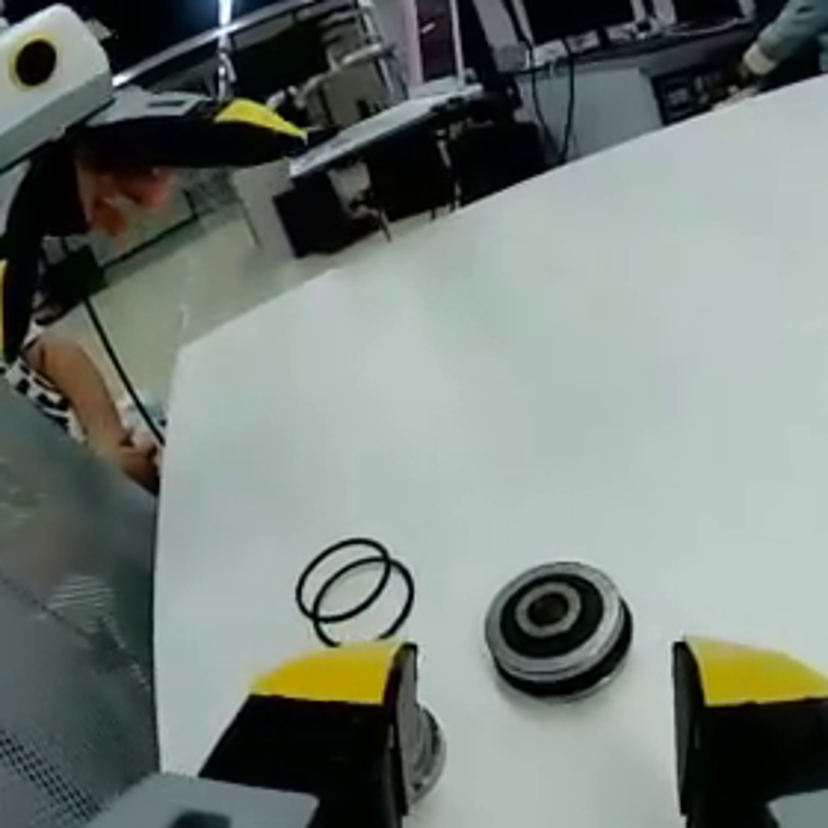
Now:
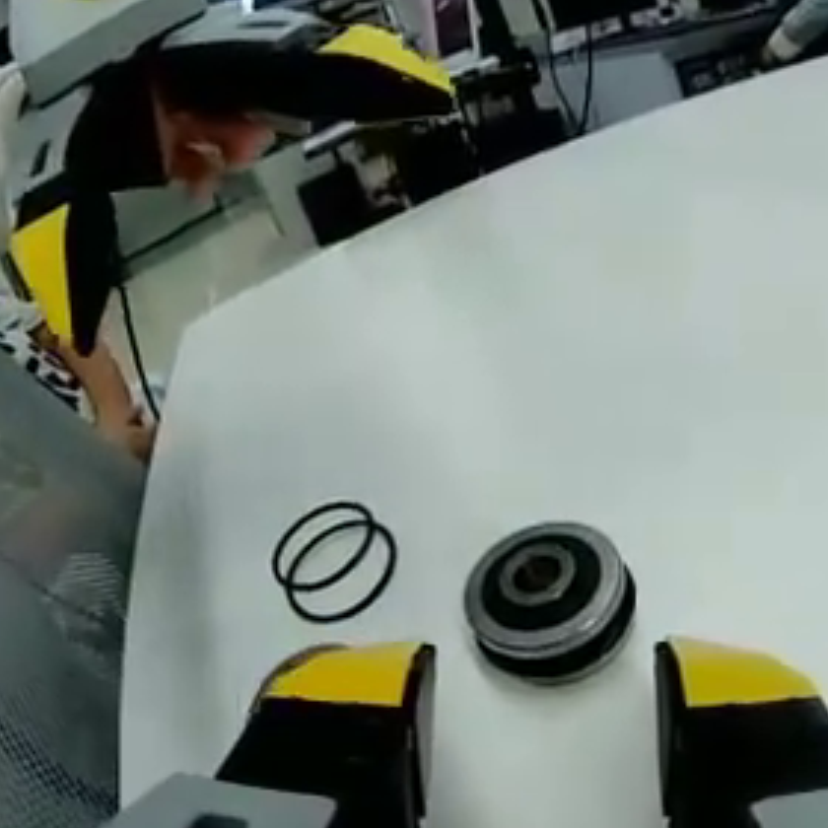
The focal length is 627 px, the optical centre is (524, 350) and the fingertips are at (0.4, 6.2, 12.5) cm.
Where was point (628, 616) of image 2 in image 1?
[626, 645]
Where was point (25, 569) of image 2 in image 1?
[23, 589]
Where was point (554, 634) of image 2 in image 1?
[564, 661]
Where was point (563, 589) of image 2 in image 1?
[571, 623]
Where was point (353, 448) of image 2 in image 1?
[354, 481]
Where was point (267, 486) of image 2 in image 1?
[277, 520]
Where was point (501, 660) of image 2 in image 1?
[517, 683]
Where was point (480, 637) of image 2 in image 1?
[498, 662]
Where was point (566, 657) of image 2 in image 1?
[575, 680]
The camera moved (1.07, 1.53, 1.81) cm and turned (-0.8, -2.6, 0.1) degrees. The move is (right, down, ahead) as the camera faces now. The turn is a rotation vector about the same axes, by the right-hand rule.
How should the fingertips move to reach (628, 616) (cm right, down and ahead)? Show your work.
Same point in image 1: (626, 645)
Lens distortion: too large to triangulate
Estimated depth ≈ 14.0 cm
Right of the camera ≈ 2.5 cm
Down from the camera ≈ 6.4 cm
Offset = (right, down, depth) - fingertips = (2.5, 6.4, 14.0) - (0.4, 6.2, 12.5) = (2.1, 0.2, 1.5) cm
Between the fingers? maybe
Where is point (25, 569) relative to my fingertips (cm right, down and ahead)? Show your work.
Same point in image 1: (23, 589)
Lens distortion: too large to triangulate
Estimated depth ≈ 20.0 cm
Right of the camera ≈ -22.2 cm
Down from the camera ≈ 9.7 cm
Offset = (right, down, depth) - fingertips = (-22.2, 9.7, 20.0) - (0.4, 6.2, 12.5) = (-22.6, 3.5, 7.5) cm
Between the fingers? no
